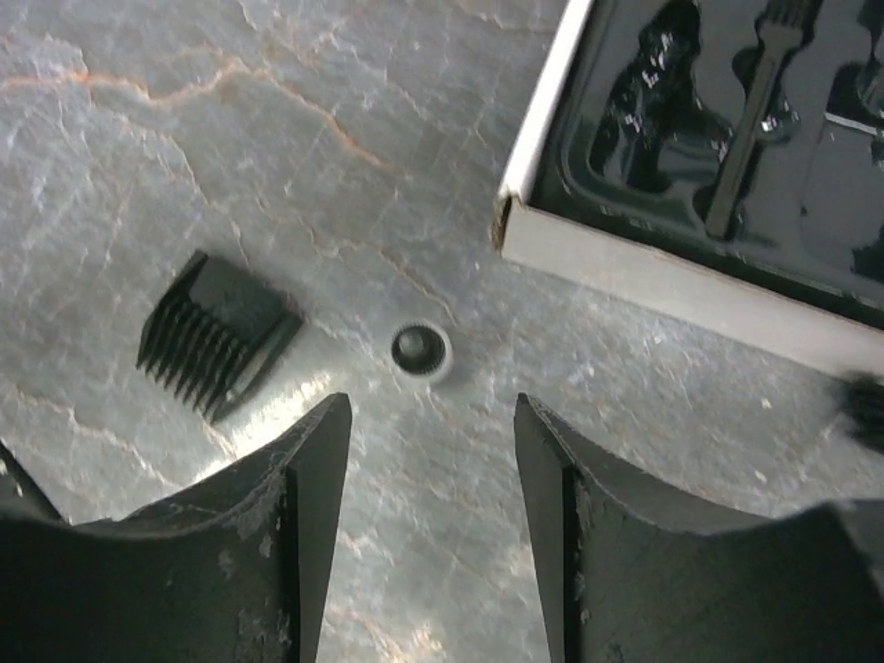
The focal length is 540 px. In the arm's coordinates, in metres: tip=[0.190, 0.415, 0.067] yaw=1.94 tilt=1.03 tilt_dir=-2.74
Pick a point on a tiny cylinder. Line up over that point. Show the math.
Tiny cylinder: pixel (420, 350)
Where the gripper would land: (442, 412)
Gap right in the picture: about -0.004 m
Gap up in the picture: about 0.018 m
Picture right, in the arm's axes = (cos(yaw), sin(yaw)) = (cos(1.94), sin(1.94)) = (-0.361, 0.933)
Picture up, in the arm's axes = (-sin(yaw), cos(yaw)) = (-0.933, -0.361)
Move = gap right * picture right + gap up * picture up = -0.004 * (-0.361, 0.933) + 0.018 * (-0.933, -0.361) = (-0.015, -0.010) m
New position = tip + move = (0.190, 0.415) + (-0.015, -0.010) = (0.175, 0.405) m
Length of the move = sqrt((-0.015)^2 + (-0.010)^2) = 0.018 m
Lined up before moving (within 0.02 m)? 0.018 < 0.02, so yes
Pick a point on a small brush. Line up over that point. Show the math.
Small brush: pixel (753, 125)
Where the gripper would land: (442, 412)
Gap right in the picture: about 0.094 m
Gap up in the picture: about 0.080 m
Picture right, in the arm's axes = (cos(yaw), sin(yaw)) = (cos(1.94), sin(1.94)) = (-0.361, 0.933)
Picture up, in the arm's axes = (-sin(yaw), cos(yaw)) = (-0.933, -0.361)
Move = gap right * picture right + gap up * picture up = 0.094 * (-0.361, 0.933) + 0.080 * (-0.933, -0.361) = (-0.109, 0.059) m
New position = tip + move = (0.190, 0.415) + (-0.109, 0.059) = (0.081, 0.474) m
Length of the move = sqrt((-0.109)^2 + 0.059^2) = 0.124 m
Lined up before moving (within 0.02 m)? 0.124 >= 0.02, so no
